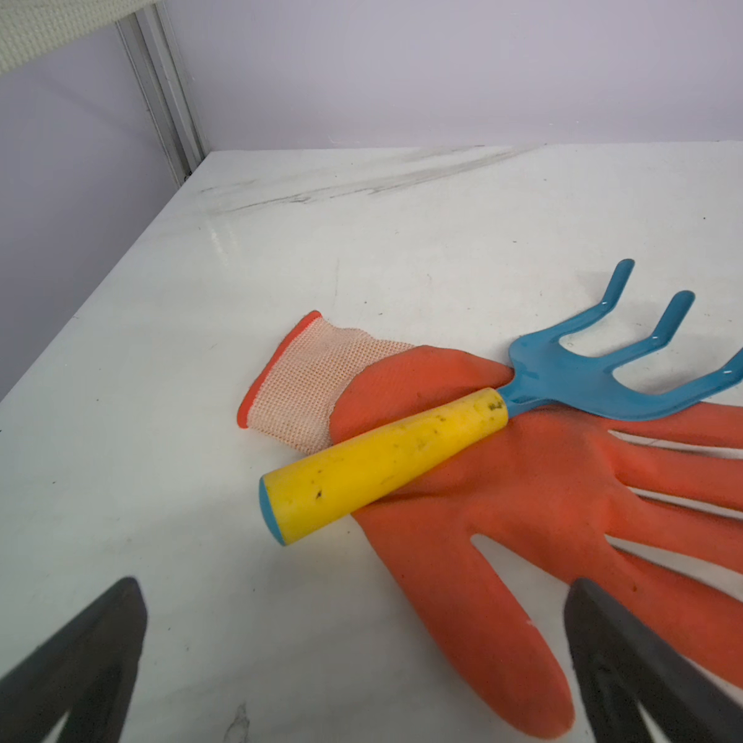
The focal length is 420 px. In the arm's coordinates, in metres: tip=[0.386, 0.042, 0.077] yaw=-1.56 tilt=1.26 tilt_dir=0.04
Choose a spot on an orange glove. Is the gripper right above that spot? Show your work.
Orange glove: at (548, 514)
Spot straight below the gripper: (378, 666)
Offset right in the image ≈ 0.061 m
Offset up in the image ≈ 0.036 m
Image right, in the arm's axes = (cos(yaw), sin(yaw)) = (cos(-1.56), sin(-1.56)) = (0.011, -1.000)
Image up, in the arm's axes = (-sin(yaw), cos(yaw)) = (1.000, 0.011)
Move = offset right * image right + offset up * image up = 0.061 * (0.011, -1.000) + 0.036 * (1.000, 0.011) = (0.037, -0.061) m
New position = tip + move = (0.386, 0.042) + (0.037, -0.061) = (0.423, -0.019) m
Length of the move = sqrt(0.037^2 + (-0.061)^2) = 0.071 m
Lined up (within 0.02 m)? 0.071 >= 0.02, so no
